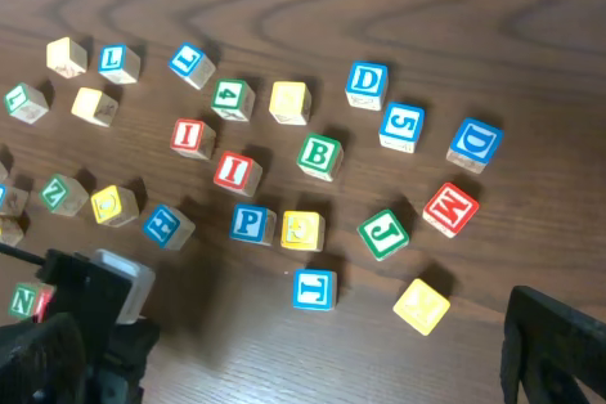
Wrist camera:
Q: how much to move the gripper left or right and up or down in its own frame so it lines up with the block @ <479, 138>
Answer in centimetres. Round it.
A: 15 right, then 3 down
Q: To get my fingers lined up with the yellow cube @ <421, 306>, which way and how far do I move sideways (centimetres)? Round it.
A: 10 right
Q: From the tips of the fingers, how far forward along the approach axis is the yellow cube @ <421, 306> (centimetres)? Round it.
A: 17
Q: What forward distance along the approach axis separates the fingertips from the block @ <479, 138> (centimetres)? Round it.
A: 24
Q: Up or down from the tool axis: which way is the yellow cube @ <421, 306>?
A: down
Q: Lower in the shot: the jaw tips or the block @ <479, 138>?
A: the jaw tips
